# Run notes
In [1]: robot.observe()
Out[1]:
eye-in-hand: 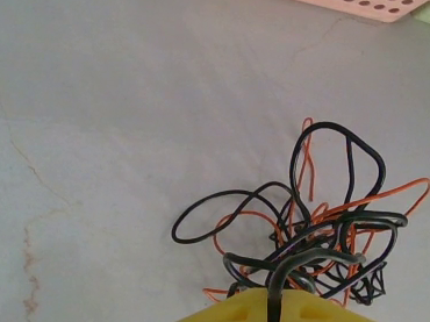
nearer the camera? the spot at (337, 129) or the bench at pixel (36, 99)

It's the bench at pixel (36, 99).

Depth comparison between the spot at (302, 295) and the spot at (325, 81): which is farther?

Probably the spot at (325, 81).

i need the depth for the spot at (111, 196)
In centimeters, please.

27.6cm.

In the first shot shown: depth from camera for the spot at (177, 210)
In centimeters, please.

Close to 28.7cm.

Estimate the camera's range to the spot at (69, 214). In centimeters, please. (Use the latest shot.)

It's about 26.8cm away.

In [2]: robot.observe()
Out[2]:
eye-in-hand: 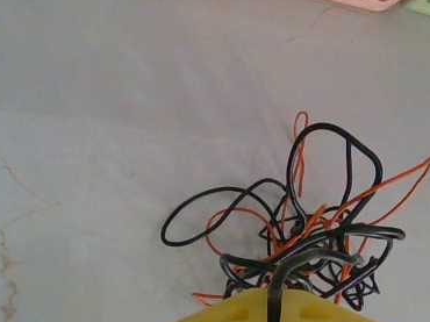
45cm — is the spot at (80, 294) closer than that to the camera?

Yes

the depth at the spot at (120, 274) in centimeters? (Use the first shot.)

Maybe 26.9cm.

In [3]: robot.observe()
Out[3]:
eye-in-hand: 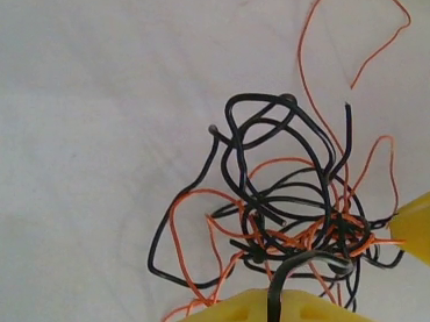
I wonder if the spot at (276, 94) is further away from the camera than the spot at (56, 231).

Yes

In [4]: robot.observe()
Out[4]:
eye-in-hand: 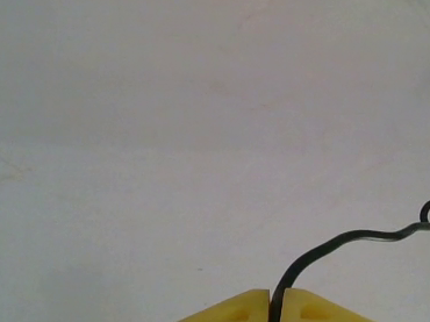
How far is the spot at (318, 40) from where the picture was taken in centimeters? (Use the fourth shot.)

Roughly 36.8cm.

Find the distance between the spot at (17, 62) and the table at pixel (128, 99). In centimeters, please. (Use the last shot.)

~7.1cm

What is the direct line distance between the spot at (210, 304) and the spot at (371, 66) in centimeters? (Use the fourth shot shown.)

23.3cm or so.

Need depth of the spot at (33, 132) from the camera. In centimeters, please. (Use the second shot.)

The camera is 26.2cm from the spot at (33, 132).

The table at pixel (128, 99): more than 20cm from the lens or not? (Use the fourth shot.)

Yes

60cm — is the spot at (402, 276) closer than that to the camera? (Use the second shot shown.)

Yes

